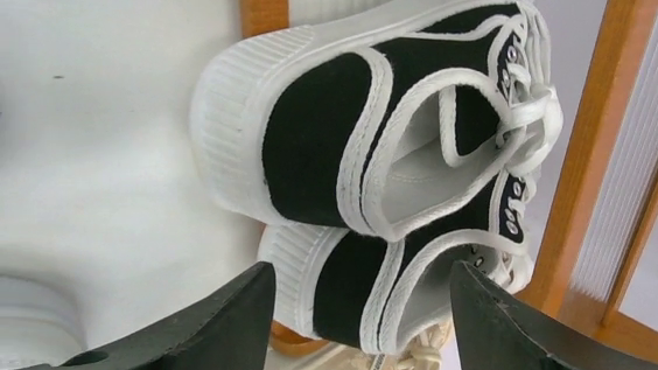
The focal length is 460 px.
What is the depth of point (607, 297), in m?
0.29
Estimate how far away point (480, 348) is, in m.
0.11
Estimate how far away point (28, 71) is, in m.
0.16
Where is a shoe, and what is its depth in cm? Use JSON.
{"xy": [366, 123], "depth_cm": 15.6}
